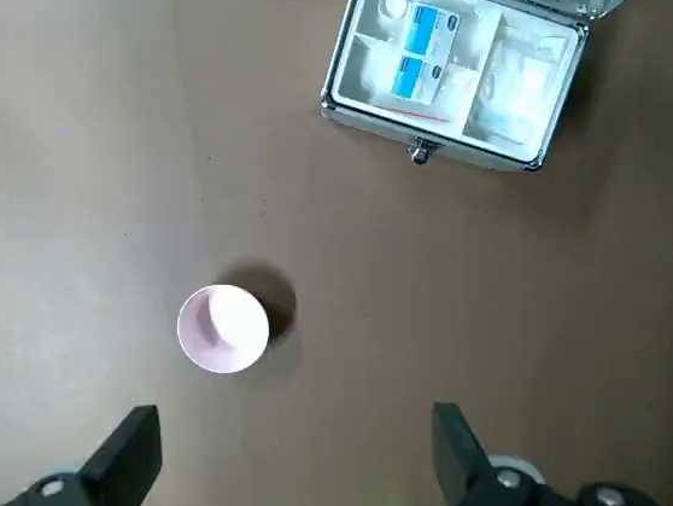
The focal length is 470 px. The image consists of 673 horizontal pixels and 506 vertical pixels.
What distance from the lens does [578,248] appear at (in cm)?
64.3

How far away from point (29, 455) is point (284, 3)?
2.411ft

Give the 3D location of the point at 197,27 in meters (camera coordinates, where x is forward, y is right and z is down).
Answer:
(0.584, -0.178, -0.288)

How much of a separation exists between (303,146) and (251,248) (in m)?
0.153

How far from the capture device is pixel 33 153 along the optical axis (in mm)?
606

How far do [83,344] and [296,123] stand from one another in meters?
0.430

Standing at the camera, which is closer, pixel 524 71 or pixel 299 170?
pixel 524 71

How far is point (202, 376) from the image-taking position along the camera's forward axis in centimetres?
66.5

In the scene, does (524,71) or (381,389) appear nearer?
(524,71)

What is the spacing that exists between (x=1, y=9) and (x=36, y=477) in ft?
2.147

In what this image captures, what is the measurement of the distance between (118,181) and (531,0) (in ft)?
1.768

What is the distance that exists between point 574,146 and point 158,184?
1.823 ft

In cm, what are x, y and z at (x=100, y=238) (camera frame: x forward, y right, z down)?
(62.8, -32.2, -2.0)

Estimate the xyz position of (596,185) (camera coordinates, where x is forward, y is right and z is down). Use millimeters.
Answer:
(629, 349, -91)

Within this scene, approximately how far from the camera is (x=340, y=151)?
615 mm

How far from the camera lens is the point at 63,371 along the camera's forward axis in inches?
25.95

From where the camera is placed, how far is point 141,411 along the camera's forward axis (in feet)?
0.431

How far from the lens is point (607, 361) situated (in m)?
0.672

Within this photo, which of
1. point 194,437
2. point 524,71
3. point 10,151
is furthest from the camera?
point 194,437

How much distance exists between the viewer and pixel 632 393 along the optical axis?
68.1cm

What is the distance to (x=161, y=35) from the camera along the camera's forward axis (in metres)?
0.584

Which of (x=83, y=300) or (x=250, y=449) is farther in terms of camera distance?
(x=250, y=449)

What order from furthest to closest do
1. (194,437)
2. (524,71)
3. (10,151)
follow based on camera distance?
(194,437) → (10,151) → (524,71)
